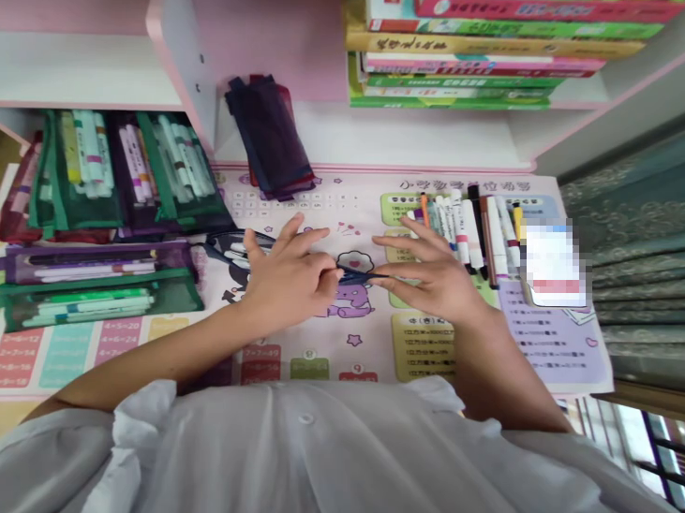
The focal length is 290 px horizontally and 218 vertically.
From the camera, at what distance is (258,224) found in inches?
15.65

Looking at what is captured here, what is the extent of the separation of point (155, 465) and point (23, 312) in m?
0.312

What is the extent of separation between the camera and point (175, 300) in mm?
337

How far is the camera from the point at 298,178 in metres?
0.385

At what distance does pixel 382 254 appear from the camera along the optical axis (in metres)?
0.418

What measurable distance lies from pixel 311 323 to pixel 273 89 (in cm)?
44.1

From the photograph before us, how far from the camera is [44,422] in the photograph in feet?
0.587

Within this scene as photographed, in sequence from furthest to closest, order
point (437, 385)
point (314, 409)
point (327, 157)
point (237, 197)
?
point (327, 157) > point (237, 197) > point (437, 385) > point (314, 409)

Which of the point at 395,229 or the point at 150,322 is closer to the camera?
the point at 150,322

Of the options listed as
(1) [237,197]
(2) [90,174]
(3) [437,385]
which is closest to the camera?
(3) [437,385]

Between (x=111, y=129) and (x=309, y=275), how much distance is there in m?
0.355

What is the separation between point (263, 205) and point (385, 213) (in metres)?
0.178

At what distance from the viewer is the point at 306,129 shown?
0.470 meters

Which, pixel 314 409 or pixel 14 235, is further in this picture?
pixel 14 235

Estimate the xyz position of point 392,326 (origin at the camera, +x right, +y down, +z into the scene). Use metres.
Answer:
(0.062, 0.121, 0.386)

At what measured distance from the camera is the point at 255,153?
15.33 inches

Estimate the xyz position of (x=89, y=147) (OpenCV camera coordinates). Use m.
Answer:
(-0.298, -0.173, 0.305)

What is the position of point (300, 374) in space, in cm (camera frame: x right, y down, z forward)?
(-5.1, 19.1, 34.2)

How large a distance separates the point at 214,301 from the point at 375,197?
11.77 inches

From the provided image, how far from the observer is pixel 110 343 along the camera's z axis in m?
0.304

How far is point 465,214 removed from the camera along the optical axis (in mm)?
422

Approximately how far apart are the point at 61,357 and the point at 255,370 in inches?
9.14

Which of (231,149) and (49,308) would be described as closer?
(49,308)
